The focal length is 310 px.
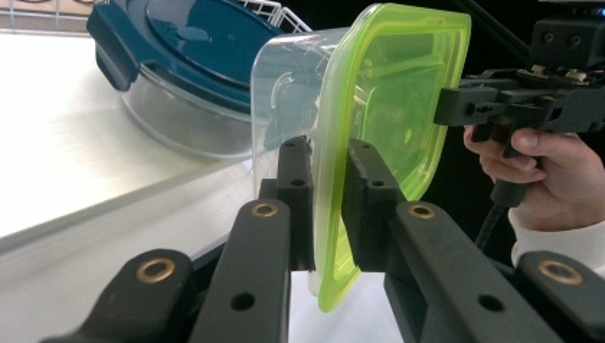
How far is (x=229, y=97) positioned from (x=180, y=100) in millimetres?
28

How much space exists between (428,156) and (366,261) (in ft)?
0.50

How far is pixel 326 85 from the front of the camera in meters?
0.10

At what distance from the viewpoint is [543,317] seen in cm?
5.4

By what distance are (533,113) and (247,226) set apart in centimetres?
20.2

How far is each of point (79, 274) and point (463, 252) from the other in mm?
358

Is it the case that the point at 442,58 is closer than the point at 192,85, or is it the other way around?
the point at 192,85

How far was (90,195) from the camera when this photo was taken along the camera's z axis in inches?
6.68

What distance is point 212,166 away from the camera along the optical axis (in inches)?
8.95

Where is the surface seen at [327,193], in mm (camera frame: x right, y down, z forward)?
(8, 7, 104)

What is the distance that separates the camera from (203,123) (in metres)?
0.19

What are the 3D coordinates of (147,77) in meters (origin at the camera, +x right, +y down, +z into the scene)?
(-0.081, -0.049, 0.163)

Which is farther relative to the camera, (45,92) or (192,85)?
(45,92)

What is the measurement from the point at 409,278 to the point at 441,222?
0.050 ft

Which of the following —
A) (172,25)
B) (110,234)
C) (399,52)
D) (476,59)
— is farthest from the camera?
(476,59)

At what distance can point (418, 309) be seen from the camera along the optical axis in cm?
7.0

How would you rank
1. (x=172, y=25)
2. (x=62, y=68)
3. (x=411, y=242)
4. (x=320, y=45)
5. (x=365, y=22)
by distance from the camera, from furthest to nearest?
(x=62, y=68)
(x=172, y=25)
(x=320, y=45)
(x=365, y=22)
(x=411, y=242)

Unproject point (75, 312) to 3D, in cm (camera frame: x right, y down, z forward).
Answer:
(-20.6, 12.8, 28.3)

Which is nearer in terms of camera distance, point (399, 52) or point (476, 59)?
point (399, 52)

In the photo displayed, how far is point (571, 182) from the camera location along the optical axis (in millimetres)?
239

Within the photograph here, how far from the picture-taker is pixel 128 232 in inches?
13.88

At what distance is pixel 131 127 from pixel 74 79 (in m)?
0.06

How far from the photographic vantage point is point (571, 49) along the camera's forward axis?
0.22 meters
